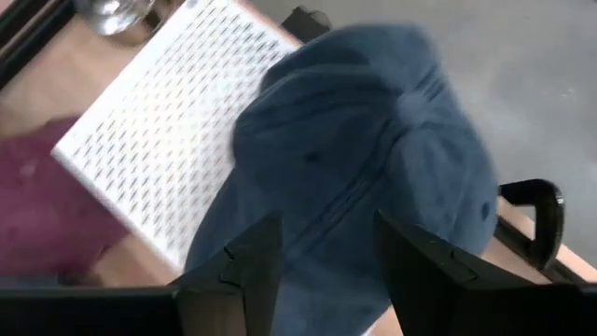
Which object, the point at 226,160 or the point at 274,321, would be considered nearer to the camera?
the point at 274,321

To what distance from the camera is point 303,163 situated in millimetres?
182

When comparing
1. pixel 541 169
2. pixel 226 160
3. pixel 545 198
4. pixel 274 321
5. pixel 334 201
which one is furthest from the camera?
pixel 541 169

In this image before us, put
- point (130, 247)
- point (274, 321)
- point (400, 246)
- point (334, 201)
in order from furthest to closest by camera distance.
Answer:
point (130, 247) > point (274, 321) > point (334, 201) > point (400, 246)

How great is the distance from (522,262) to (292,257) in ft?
1.01

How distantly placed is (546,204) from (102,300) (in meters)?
0.42

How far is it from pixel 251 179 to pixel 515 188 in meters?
0.35

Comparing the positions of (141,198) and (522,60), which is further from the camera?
(522,60)

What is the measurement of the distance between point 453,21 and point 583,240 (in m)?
1.00

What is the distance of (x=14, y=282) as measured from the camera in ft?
1.09

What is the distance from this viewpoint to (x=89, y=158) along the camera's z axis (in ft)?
0.91

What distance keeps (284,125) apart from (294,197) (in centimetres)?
4.5

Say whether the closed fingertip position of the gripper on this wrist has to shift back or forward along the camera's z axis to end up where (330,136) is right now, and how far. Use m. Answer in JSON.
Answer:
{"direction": "forward", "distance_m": 0.063}

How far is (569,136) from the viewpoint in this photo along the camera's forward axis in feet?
3.83

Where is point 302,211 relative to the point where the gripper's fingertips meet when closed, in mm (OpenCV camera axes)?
(-12, 8, 79)

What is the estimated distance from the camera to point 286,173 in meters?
0.19

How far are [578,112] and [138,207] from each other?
5.115ft

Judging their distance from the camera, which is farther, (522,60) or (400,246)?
(522,60)

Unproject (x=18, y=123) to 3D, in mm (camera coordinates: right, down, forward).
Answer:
(-432, -67, 451)

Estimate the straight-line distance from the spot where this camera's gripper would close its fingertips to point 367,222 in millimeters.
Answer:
73

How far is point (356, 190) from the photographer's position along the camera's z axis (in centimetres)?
17.4

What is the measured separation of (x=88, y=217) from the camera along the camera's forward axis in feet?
1.11

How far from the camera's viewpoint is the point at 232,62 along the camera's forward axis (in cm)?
28.1

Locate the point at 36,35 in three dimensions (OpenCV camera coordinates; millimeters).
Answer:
(-412, -203, 461)

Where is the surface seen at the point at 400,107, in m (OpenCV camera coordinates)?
(0.048, -0.030, 0.151)

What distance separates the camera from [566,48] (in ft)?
4.06

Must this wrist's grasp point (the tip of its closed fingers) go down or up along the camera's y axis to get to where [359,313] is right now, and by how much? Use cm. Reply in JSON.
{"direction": "down", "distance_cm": 8.1}
